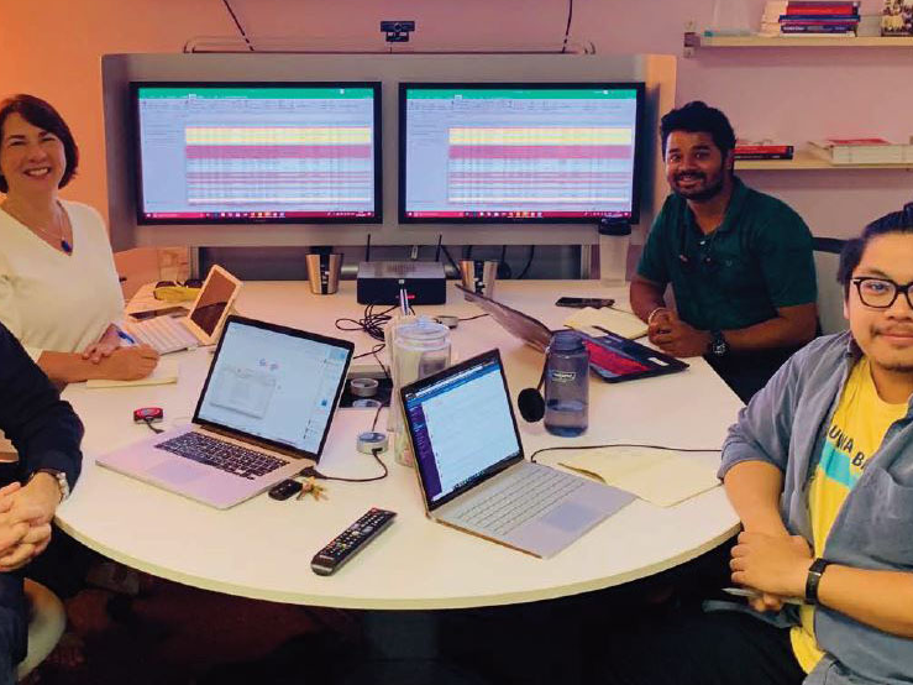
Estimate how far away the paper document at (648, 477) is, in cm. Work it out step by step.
Edge pixels: (558, 464), (715, 473)
True size across the line of sight ≈ 27.4 cm
Apparent size = √((715 − 558)² + (473 − 464)²) = 157 px
Focal length ≈ 1160 px
Distance from the camera = focal length × true size / apparent size = 1160 × 27.4 / 157 = 202.4 cm
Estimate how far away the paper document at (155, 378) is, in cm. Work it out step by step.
Edge pixels: (86, 381), (178, 372)
True size across the line of sight ≈ 20.3 cm
Apparent size = √((178 − 86)² + (381 − 372)²) = 92 px
Distance from the camera = focal length × true size / apparent size = 1160 × 20.3 / 92 = 256.0 cm
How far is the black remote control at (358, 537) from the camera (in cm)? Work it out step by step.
Edge pixels: (313, 573), (390, 510)
True size across the line of sight ≈ 14.9 cm
Apparent size = √((390 − 313)² + (573 − 510)²) = 99 px
Distance from the camera = focal length × true size / apparent size = 1160 × 14.9 / 99 = 174.6 cm
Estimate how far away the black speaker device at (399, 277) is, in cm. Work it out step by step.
Edge pixels: (355, 283), (446, 282)
True size across the line of sight ≈ 25.6 cm
Apparent size = √((446 − 355)² + (283 − 282)²) = 91 px
Distance from the camera = focal length × true size / apparent size = 1160 × 25.6 / 91 = 326.3 cm
